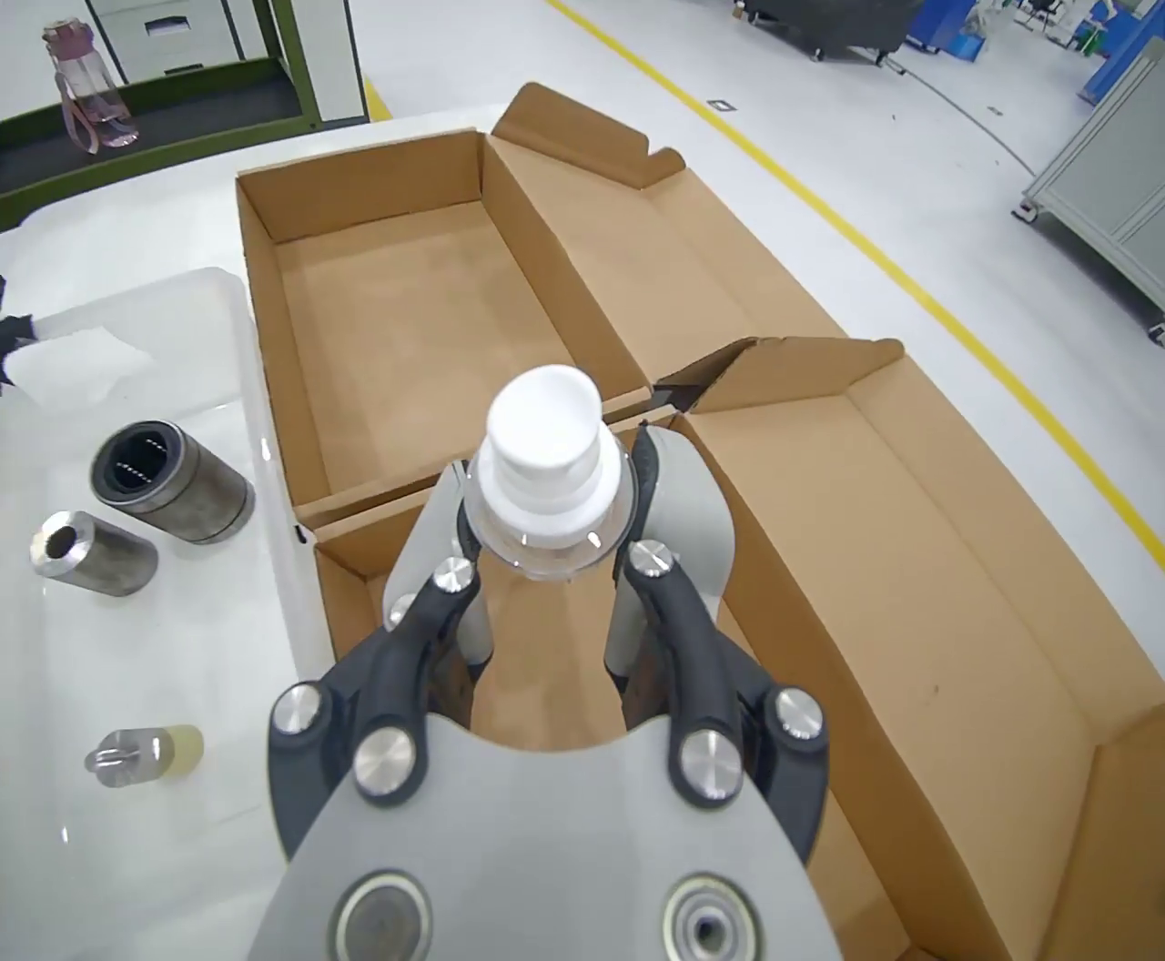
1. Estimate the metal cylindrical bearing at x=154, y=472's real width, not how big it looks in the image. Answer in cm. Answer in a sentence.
To grasp the metal cylindrical bearing at x=154, y=472, the gripper must open about 5.3 centimeters.
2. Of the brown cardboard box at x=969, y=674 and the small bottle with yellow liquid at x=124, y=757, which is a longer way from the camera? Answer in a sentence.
When the brown cardboard box at x=969, y=674 and the small bottle with yellow liquid at x=124, y=757 are compared by camera distance, the farther is the brown cardboard box.
